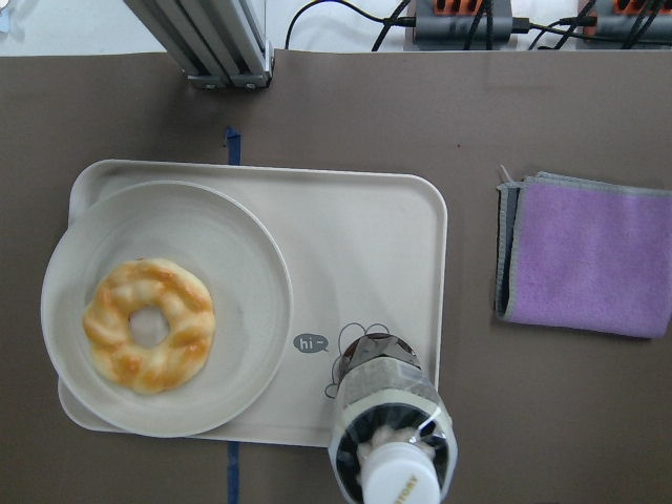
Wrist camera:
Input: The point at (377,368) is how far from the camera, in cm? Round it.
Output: ~28cm
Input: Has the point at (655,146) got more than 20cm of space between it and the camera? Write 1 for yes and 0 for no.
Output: 1
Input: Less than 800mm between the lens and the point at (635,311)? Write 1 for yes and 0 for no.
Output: 1
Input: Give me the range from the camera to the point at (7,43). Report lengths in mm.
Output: ~516mm
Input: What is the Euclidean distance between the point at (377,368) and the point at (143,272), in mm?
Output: ~203mm
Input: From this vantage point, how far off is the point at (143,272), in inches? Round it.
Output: ~15in
